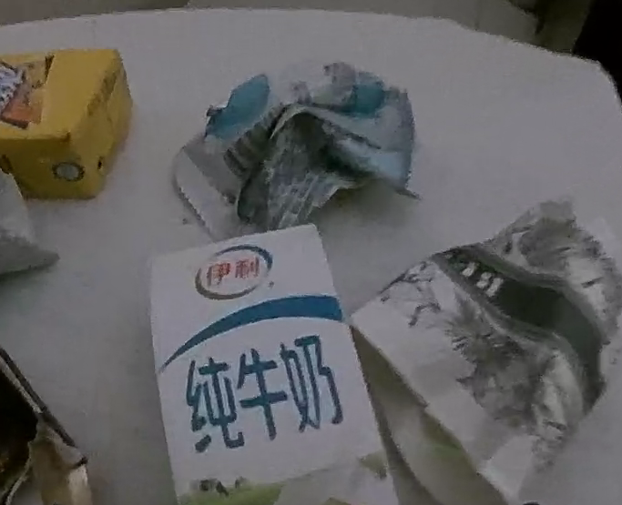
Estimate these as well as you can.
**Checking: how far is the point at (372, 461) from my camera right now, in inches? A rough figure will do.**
5 inches.

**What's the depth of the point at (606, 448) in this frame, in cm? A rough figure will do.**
16 centimeters.

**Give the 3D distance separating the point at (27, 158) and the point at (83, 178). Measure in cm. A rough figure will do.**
2 centimeters.

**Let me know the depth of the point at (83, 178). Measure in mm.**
200 millimeters.

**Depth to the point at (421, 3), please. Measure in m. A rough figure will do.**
1.12 meters.

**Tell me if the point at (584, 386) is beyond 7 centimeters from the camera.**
Yep.

